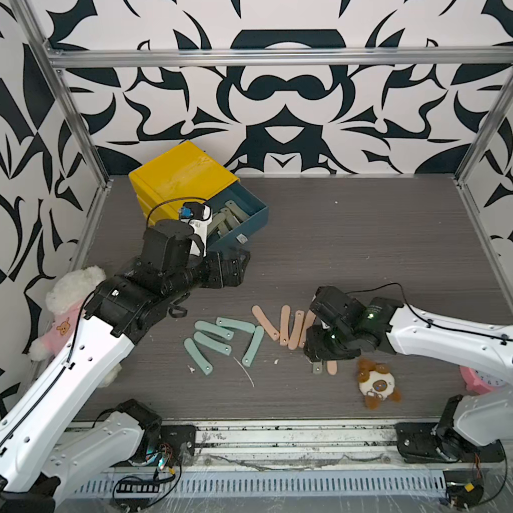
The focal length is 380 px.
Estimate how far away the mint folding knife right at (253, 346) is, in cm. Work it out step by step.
True size ≈ 9.7 cm
Endpoints: (244, 366), (262, 326)
Apparent size = √((262 - 244)² + (366 - 326)²) = 44 px
Depth = focal length × true size / apparent size = 380 × 9.7 / 44 = 83.8 cm
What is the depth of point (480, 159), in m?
1.183
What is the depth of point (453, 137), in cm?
116.7
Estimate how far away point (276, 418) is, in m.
0.789
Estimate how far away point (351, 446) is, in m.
0.766
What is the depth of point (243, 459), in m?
0.746
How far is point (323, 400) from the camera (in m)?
0.814
